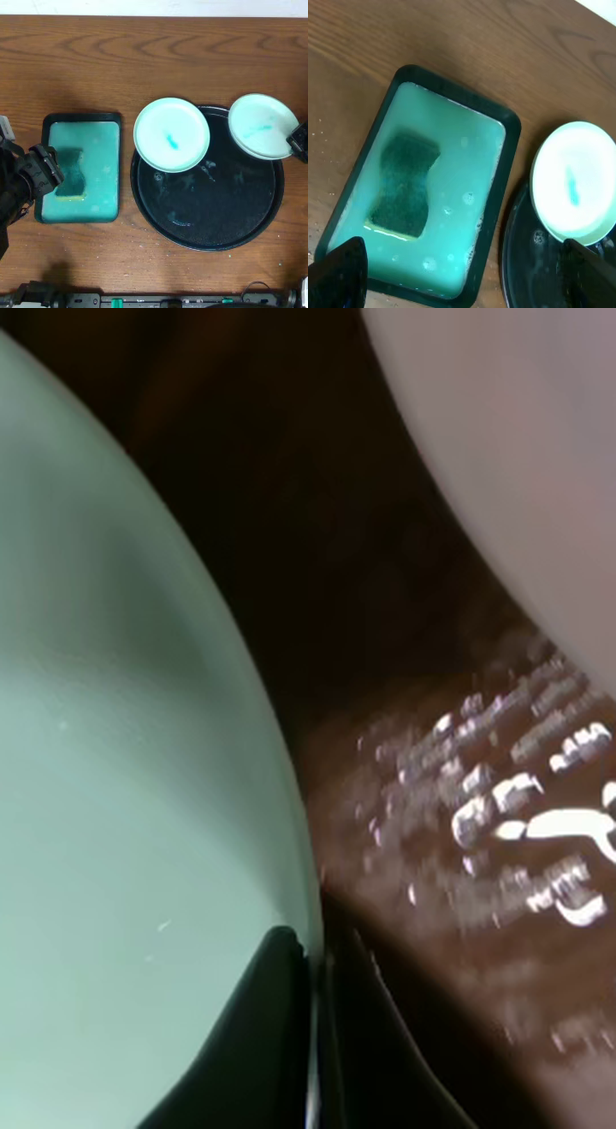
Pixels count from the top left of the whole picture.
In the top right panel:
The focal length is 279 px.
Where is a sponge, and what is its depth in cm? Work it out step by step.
Location: (405, 185)
Edges: (394, 232), (414, 135)
Apparent size = √((414 - 394)² + (232 - 135)²) = 99 px
True size ≈ 12.8 cm
Depth = focal length × true size / apparent size = 279 × 12.8 / 99 = 36.1 cm
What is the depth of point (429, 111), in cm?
38.9
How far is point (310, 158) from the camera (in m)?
0.334
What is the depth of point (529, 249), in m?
0.397
